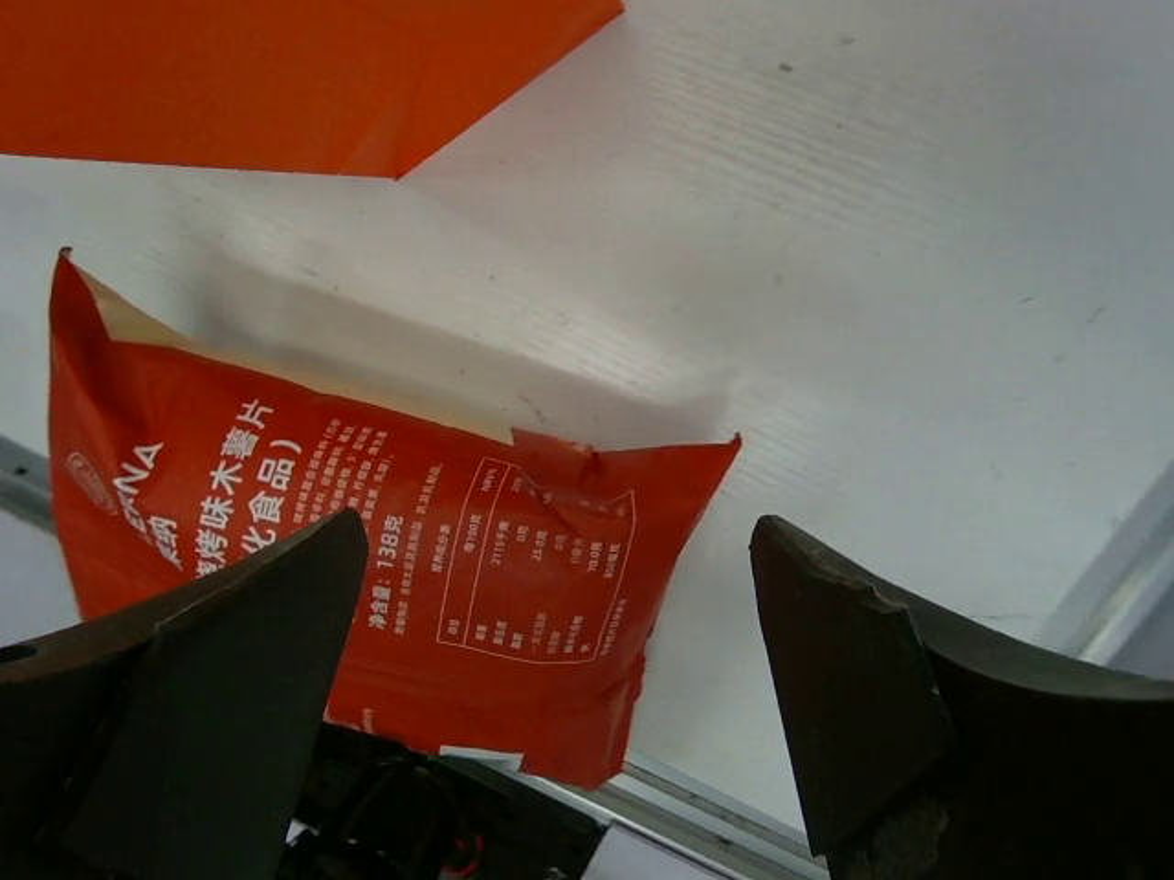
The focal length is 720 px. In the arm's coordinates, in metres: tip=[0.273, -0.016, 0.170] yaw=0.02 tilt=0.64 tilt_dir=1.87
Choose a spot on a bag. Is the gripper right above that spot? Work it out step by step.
Bag: at (523, 550)
Where the gripper would land: (651, 390)
Offset right in the picture ≈ -0.031 m
Offset up in the picture ≈ -0.039 m
Picture right, in the arm's axes = (cos(yaw), sin(yaw)) = (cos(0.02), sin(0.02)) = (1.000, 0.020)
Picture up, in the arm's axes = (-sin(yaw), cos(yaw)) = (-0.020, 1.000)
Move = offset right × picture right + offset up × picture up = -0.031 × (1.000, 0.020) + (-0.039) × (-0.020, 1.000) = (-0.030, -0.040) m
Target = tip + move = (0.273, -0.016) + (-0.030, -0.040) = (0.243, -0.056) m
Distance to move = √((-0.030)² + (-0.040)²) = 0.050 m
Lined up (within 0.02 m)? 0.050 ≥ 0.02, so no
